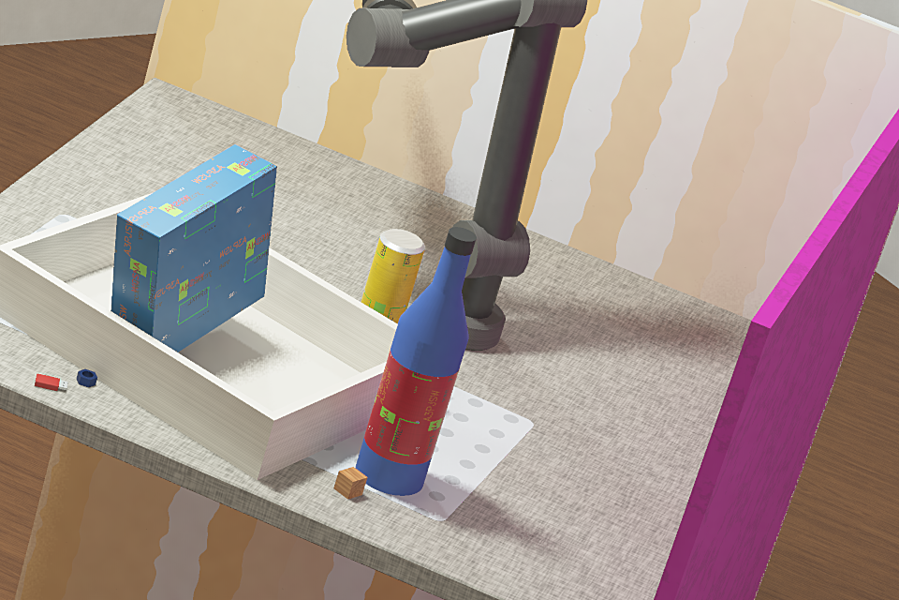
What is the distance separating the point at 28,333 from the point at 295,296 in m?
0.32

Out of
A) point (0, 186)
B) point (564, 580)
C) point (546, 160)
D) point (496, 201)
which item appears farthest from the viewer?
point (0, 186)

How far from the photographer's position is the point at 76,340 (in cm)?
380.4

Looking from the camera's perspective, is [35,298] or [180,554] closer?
[35,298]

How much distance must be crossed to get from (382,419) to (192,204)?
31.0 cm

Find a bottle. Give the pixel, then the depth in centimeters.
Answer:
[419, 378], 368.6 centimeters

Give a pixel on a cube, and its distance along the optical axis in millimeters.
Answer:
[350, 483], 3712 millimeters

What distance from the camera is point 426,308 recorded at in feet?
12.04

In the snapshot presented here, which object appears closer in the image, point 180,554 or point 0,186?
point 180,554

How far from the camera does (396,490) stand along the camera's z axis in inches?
147.63

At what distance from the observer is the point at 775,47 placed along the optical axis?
13.827ft

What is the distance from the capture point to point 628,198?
4.35 meters

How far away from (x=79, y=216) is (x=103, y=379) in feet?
1.24

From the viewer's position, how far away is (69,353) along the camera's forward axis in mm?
3814

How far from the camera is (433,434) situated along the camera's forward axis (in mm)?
3732

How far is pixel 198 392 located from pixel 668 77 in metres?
0.85

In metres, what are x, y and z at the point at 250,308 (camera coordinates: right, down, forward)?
(-0.228, 0.010, 4.025)

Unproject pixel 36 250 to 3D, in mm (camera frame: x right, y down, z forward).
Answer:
(-456, -54, 3887)

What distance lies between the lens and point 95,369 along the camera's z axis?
12.462ft
